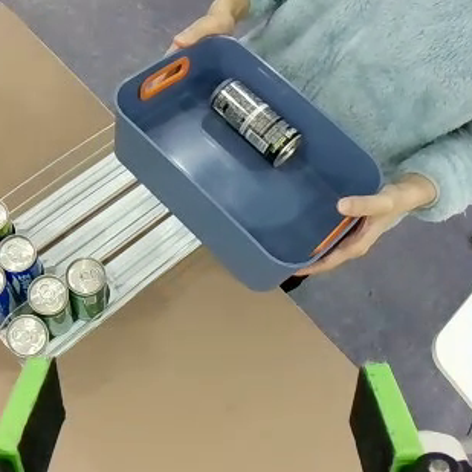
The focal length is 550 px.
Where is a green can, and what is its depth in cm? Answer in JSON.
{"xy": [87, 284], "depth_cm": 66.6}
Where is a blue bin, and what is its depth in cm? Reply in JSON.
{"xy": [268, 219], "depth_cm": 68.7}
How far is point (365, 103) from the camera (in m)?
0.717
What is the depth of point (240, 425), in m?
0.753
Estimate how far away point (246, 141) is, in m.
0.717
